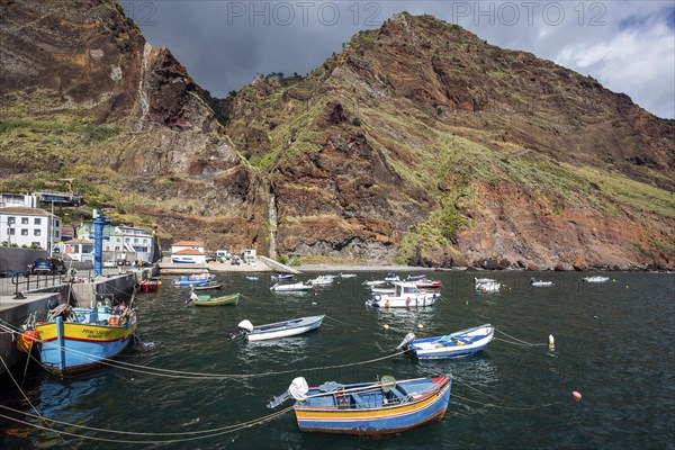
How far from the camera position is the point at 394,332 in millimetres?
34375

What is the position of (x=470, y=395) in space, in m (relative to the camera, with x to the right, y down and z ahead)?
(7.50, 9.59, 20.86)

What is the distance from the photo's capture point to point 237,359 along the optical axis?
84.6 feet

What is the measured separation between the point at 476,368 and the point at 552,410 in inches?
252

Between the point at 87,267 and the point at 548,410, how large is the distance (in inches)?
2493

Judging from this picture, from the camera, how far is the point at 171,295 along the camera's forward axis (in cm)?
5253

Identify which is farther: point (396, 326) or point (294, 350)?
point (396, 326)

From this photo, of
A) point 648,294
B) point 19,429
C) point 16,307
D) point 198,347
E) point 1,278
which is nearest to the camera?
point 19,429

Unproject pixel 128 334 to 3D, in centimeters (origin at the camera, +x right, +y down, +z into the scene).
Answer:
(-1443, 759, 2562)

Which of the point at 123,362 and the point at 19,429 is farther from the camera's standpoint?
the point at 123,362

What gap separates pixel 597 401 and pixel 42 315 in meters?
34.1

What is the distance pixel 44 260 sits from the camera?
146 ft

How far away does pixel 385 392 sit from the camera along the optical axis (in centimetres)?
1730

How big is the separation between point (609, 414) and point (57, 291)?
38.7 meters

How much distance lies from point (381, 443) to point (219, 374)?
1147cm

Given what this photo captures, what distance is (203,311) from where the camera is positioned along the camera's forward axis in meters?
42.1

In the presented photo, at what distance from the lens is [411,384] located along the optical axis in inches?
727

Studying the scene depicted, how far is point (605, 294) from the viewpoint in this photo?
2594 inches

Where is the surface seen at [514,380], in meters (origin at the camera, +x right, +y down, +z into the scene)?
(11.11, 9.77, 23.23)

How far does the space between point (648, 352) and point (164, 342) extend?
38681mm

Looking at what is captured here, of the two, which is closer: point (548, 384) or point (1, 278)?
point (548, 384)

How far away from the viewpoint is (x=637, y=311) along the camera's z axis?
49.4m

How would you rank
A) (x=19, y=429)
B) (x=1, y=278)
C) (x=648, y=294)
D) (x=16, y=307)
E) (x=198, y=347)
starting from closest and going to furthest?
1. (x=19, y=429)
2. (x=16, y=307)
3. (x=198, y=347)
4. (x=1, y=278)
5. (x=648, y=294)
